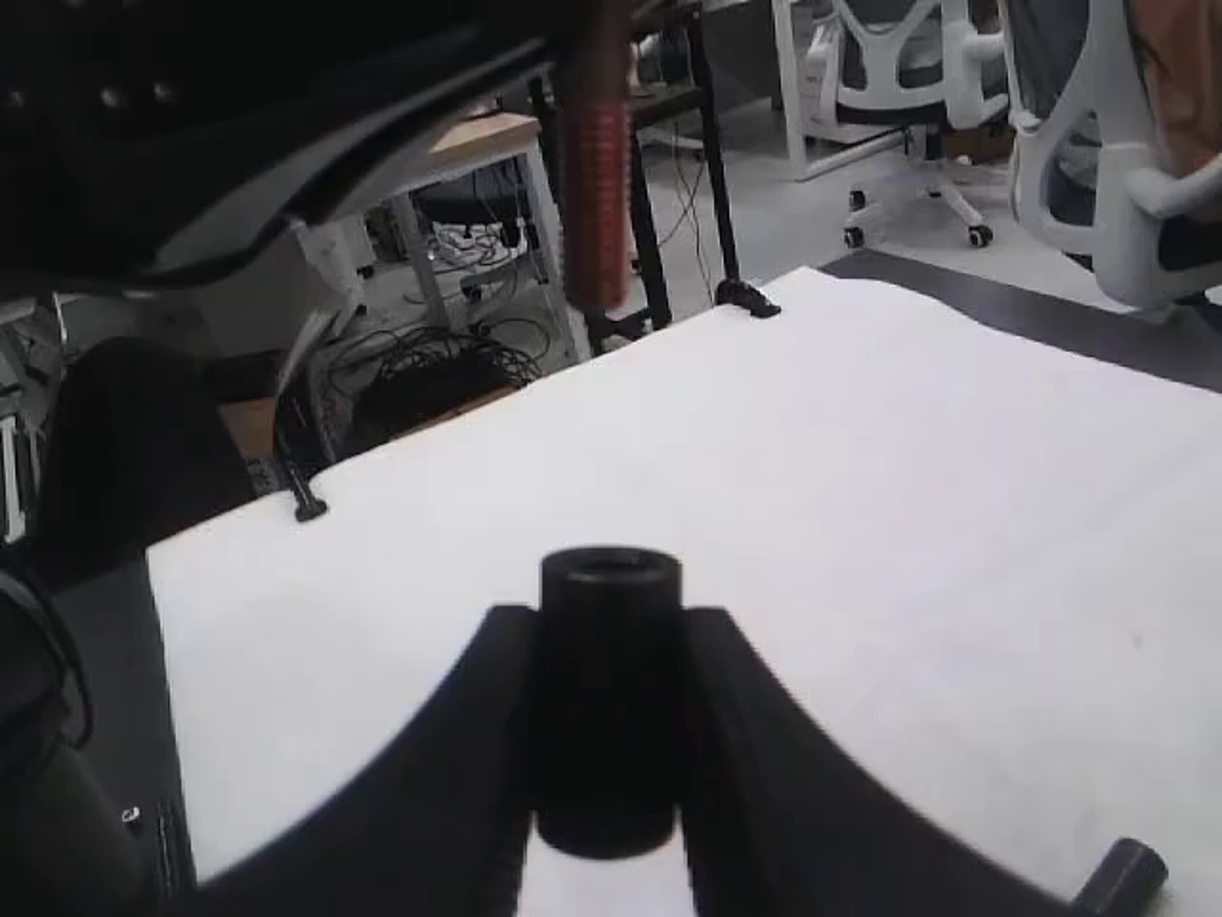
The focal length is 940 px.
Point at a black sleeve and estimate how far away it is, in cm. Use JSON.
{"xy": [608, 709], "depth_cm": 10.6}
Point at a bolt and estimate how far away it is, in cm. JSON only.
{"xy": [596, 172], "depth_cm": 11.2}
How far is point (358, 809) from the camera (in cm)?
7.3
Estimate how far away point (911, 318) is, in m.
0.741
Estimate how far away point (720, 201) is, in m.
2.354
